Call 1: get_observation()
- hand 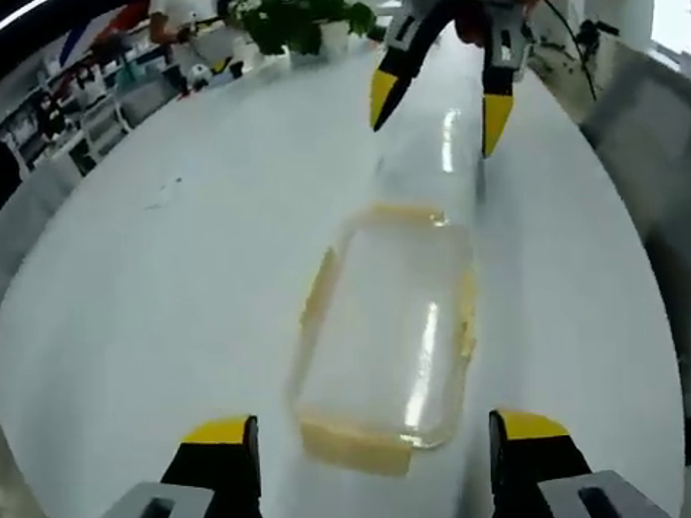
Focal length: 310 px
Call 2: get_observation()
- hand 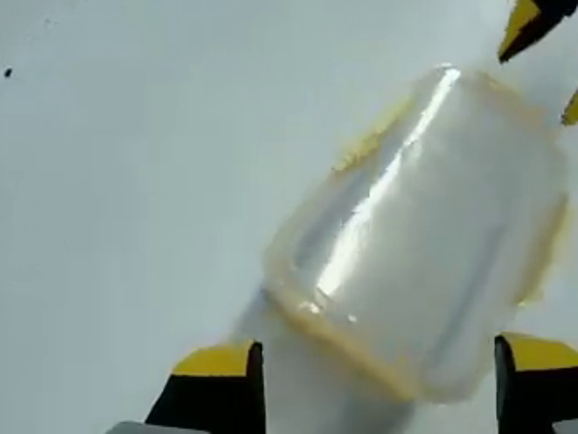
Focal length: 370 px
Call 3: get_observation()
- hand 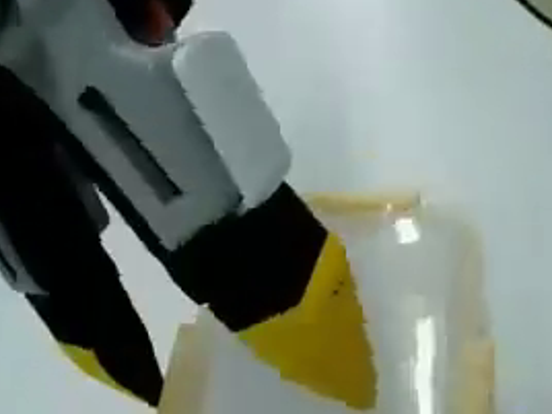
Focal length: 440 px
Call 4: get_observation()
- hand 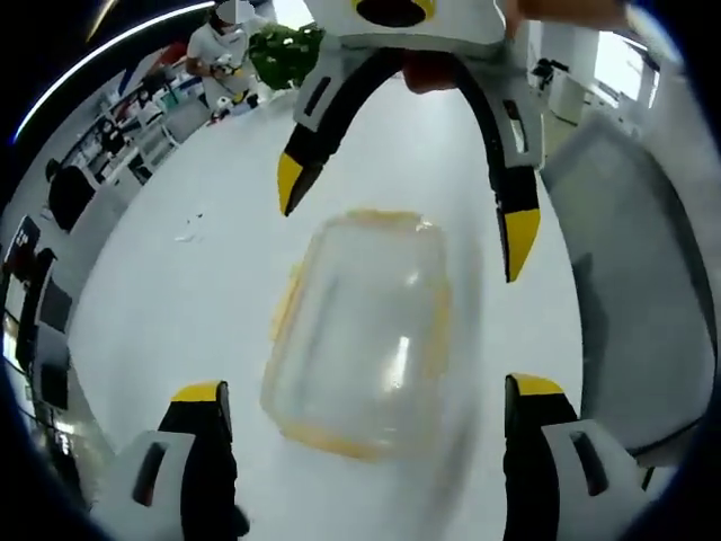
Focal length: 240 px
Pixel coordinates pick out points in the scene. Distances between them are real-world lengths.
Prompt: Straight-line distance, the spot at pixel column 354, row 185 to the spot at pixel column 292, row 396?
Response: 11.2 in.

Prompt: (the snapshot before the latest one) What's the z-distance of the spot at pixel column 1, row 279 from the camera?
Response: 15.3 in.

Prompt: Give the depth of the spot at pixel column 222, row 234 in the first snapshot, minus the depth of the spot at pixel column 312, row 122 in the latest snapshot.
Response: 7.3 in.

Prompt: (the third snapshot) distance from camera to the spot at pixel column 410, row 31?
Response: 13.8 in.

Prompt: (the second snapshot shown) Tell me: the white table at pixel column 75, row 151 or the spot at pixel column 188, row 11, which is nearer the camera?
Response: The white table at pixel column 75, row 151.

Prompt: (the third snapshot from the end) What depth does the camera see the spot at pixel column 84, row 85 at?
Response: 10.3 in.

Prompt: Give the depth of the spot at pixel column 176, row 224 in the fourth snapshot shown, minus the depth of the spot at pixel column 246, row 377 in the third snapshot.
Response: 5.5 in.

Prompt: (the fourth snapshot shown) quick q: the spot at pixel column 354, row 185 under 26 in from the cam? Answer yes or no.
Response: Yes.

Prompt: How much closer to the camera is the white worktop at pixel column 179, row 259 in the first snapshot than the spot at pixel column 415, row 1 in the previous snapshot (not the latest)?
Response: 3.2 in.

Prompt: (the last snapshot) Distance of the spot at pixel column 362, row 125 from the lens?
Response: 17.3 in.

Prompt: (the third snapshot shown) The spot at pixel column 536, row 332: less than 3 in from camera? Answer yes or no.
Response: No.

